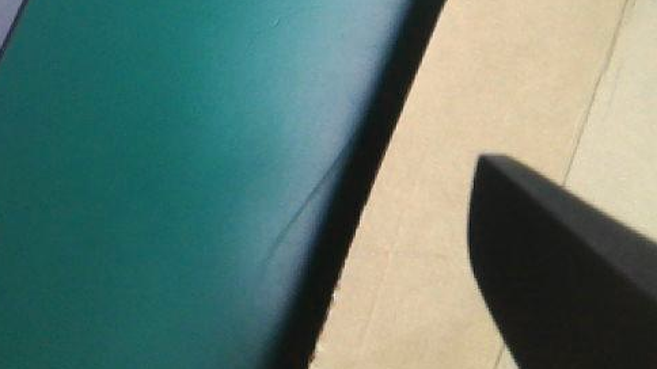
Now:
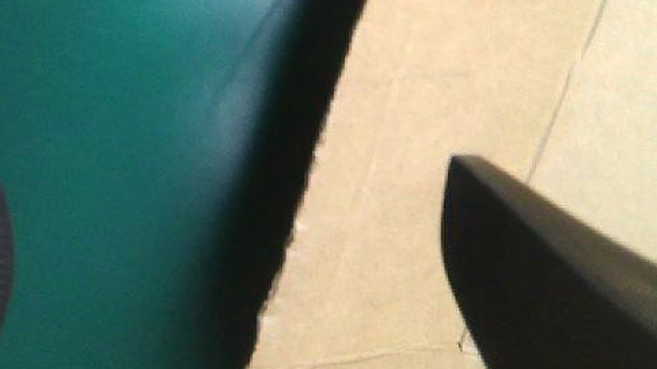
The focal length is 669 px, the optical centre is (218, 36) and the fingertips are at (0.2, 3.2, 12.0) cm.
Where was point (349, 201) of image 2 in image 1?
[356, 337]
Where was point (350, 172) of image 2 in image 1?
[357, 316]
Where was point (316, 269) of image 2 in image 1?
out of view
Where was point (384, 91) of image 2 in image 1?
[383, 258]
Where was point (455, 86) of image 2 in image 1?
[435, 264]
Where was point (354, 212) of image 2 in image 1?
[360, 346]
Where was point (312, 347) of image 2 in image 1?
out of view
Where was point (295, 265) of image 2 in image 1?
out of view
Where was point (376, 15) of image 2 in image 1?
[377, 203]
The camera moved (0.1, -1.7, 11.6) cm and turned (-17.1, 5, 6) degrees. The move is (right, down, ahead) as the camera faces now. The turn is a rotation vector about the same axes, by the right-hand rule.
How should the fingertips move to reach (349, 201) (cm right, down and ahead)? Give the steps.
Match in image 1: (356, 337)
Lens distortion: small
Corrected for the turn = (356, 337) rotated by (17.1, -5, -6) degrees = (305, 106)
Disparity in y = 106 − 201 = -95 px
Pixels from centre = 106 − 36 = 70 px
Depth = (focal length × move down − pixels from centre × move ahead) / disparity = (669 × (-1.7) − 70 × 11.6) / (-95) = (-1137.3 − 812) / (-95) = -1949.3 / (-95) = 20.5 cm
Right of the camera = (x − centre x) × depth / focal length = (349 − 218) × 20.5 / 669 = 4.0 cm
Down from the camera = (y − centre y) × depth / focal length = (201 − 36) × 20.5 / 669 = 5.1 cm
From the fingertips = (right, down, depth) − fingertips = (4.0, 5.1, 20.5) − (0.2, 3.2, 12.0) = (3.8, 1.9, 8.5) cm
Between the fingers? no
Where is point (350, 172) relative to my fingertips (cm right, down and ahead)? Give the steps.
Match in image 1: (357, 316)
Lens distortion: small
Corrected for the turn = (357, 316) rotated by (17.1, -5, -6) degrees = (305, 88)
Disparity in y = 88 − 172 = -84 px
Pixels from centre = 88 − 36 = 52 px
Depth = (focal length × move down − pixels from centre × move ahead) / disparity = (669 × (-1.7) − 52 × 11.6) / (-84) = (-1137.3 − 603.2) / (-84) = -1740.5 / (-84) = 20.7 cm
Right of the camera = (x − centre x) × depth / focal length = (350 − 218) × 20.7 / 669 = 4.1 cm
Down from the camera = (y − centre y) × depth / focal length = (172 − 36) × 20.7 / 669 = 4.2 cm
From the fingertips = (right, down, depth) − fingertips = (4.1, 4.2, 20.7) − (0.2, 3.2, 12.0) = (3.9, 1.0, 8.7) cm
Between the fingers? no
